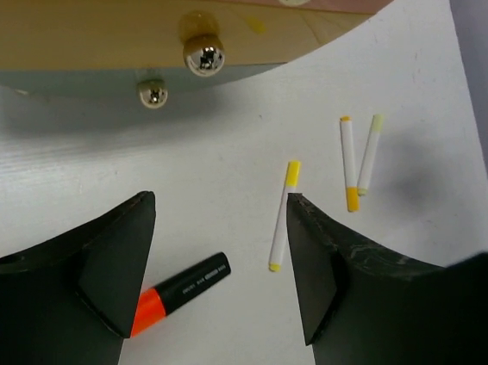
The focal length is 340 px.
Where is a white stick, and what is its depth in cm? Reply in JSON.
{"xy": [292, 175], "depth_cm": 38.1}
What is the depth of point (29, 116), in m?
0.257
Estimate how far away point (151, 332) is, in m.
0.288
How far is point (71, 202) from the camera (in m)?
0.266
